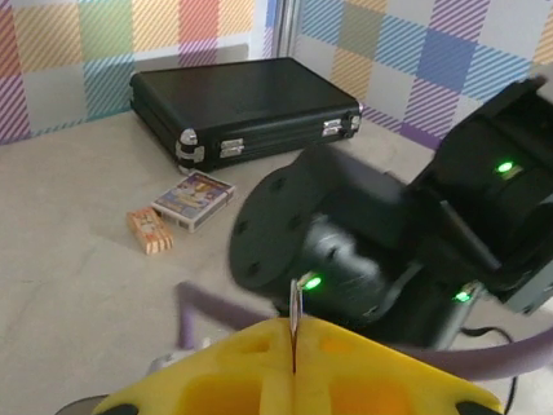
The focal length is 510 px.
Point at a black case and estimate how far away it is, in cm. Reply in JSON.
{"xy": [217, 115], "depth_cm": 67.1}
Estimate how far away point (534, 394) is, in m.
0.436
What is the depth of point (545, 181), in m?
0.211
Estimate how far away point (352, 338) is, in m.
0.082
